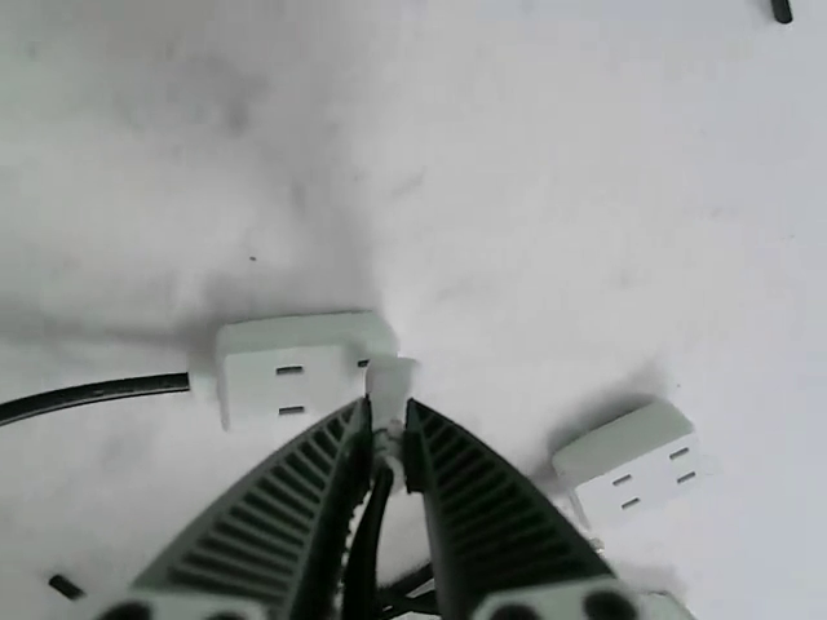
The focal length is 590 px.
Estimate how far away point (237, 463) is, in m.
0.185
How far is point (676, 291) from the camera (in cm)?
19.6
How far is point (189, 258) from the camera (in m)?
0.158
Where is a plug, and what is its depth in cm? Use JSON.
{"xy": [638, 461], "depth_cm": 20.0}
